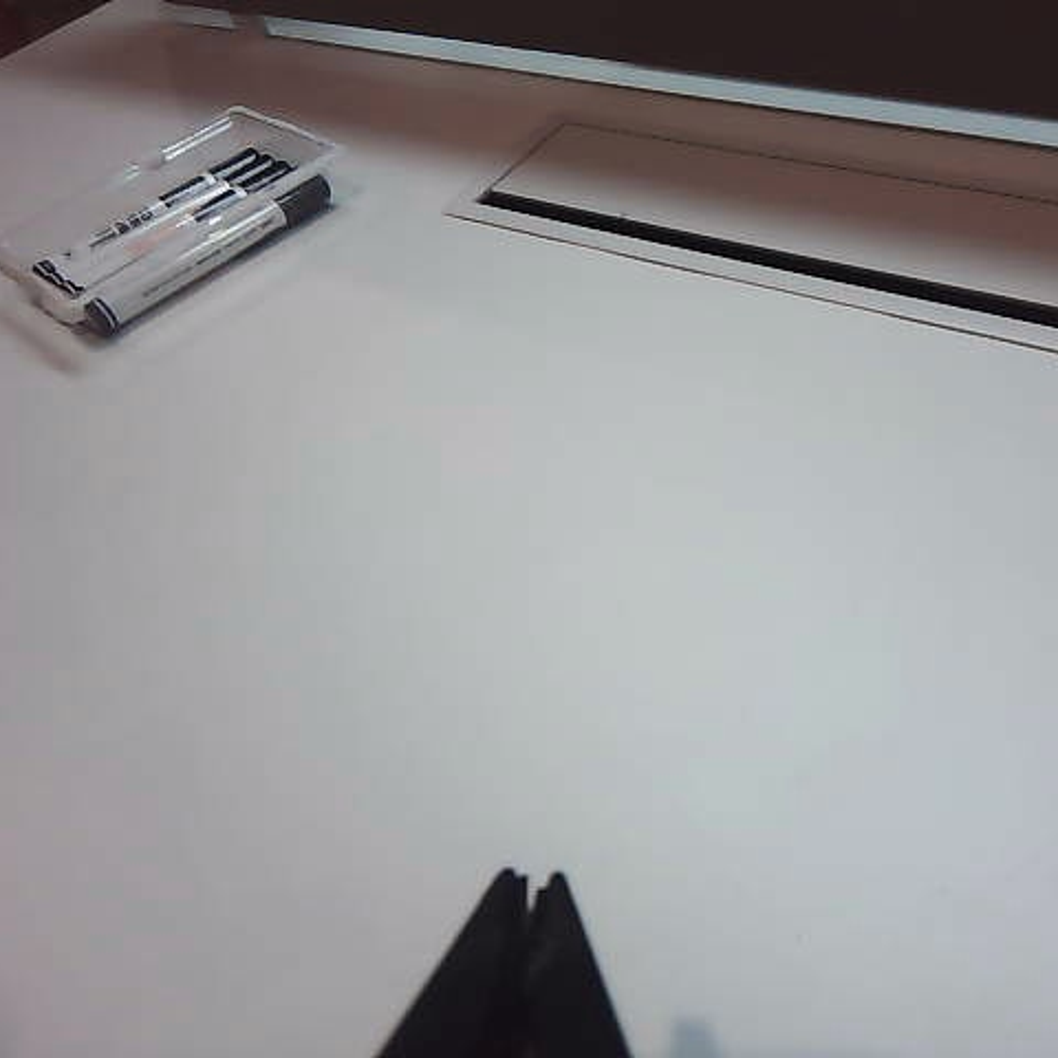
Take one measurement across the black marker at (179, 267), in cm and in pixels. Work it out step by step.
True size ≈ 14.6 cm
Edge pixels: (87, 321), (325, 183)
Size in pixels = √((325 - 87)² + (321 - 183)²) = 275 px
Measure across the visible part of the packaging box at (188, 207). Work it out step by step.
True size ≈ 17.7 cm
Edge pixels: (33, 300), (311, 134)
Size in pixels = √((311 - 33)² + (300 - 134)²) = 324 px
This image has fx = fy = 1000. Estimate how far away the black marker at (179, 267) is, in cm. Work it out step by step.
Depth = focal length · true size / size in pixels = 1000 · 14.6 / 275 = 53.1 cm
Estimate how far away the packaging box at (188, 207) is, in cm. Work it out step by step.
Depth = focal length · true size / size in pixels = 1000 · 17.7 / 324 = 54.6 cm
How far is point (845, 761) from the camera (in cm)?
30.3
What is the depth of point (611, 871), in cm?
28.9
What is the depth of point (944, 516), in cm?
36.2
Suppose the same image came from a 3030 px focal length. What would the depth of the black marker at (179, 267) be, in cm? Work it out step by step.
Depth = focal length · true size / size in pixels = 3030 · 14.6 / 275 = 160.9 cm
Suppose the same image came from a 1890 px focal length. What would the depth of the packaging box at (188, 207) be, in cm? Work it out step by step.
Depth = focal length · true size / size in pixels = 1890 · 17.7 / 324 = 103.2 cm
